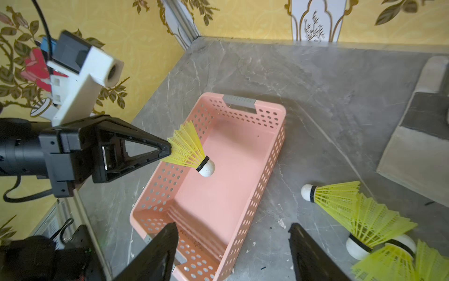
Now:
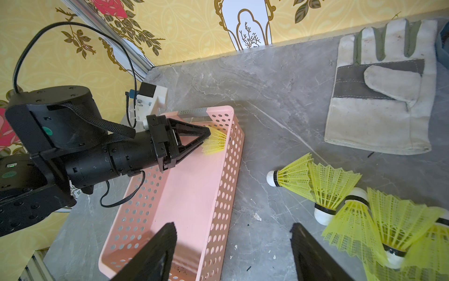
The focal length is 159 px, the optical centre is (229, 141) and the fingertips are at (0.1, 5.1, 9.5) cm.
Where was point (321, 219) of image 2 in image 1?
[354, 252]
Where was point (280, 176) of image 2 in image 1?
[319, 194]
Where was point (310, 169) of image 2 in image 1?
[357, 200]
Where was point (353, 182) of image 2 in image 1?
[404, 229]
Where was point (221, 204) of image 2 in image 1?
[252, 202]
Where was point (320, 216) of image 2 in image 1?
[353, 248]
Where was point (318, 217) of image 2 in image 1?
[350, 248]
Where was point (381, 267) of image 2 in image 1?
out of view
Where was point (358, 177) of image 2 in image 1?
[412, 226]
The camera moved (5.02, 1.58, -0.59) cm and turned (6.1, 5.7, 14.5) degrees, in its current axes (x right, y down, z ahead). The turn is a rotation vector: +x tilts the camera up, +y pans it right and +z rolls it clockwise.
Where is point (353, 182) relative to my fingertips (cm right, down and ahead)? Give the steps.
Match in image 1: (404, 229)
Lens distortion: small
Without the rotation = (404, 229) rotated by (-6.1, -5.7, -14.5) degrees = (396, 198)
Disparity in x = 396 - 353 = 43 px
Pixels from centre = 396 - 229 = 167 px
Depth = (focal length * move right - pixels from centre * move ahead) / disparity = (159 * 5.02 - 167 * (-0.59)) / 43 = (798.18 - (-98.53)) / 43 = 896.71 / 43 = 20.9 cm
Right of the camera: about 16.4 cm
Down from the camera: about 5.0 cm
Offset = (right, down, depth) - fingertips = (16.4, 5.0, 20.9) - (0.1, 5.1, 9.5) = (16.3, -0.1, 11.4) cm
If I closed now, would that point be between the fingertips? no
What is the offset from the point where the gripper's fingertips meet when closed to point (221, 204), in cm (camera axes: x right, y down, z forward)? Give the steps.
Match in image 1: (252, 202)
Lens distortion: small
Without the rotation = (252, 202) rotated by (-6.1, -5.7, -14.5) degrees = (254, 215)
Disparity in x = 254 - 221 = 33 px
Pixels from centre = 254 - 229 = 25 px
Depth = (focal length * move right - pixels from centre * move ahead) / disparity = (159 * 5.02 - 25 * (-0.59)) / 33 = (798.18 - (-14.75)) / 33 = 812.93 / 33 = 24.6 cm
Right of the camera: about -1.2 cm
Down from the camera: about 9.0 cm
Offset = (right, down, depth) - fingertips = (-1.2, 9.0, 24.6) - (0.1, 5.1, 9.5) = (-1.3, 3.9, 15.1) cm
If I closed now, would that point be between the fingertips? no
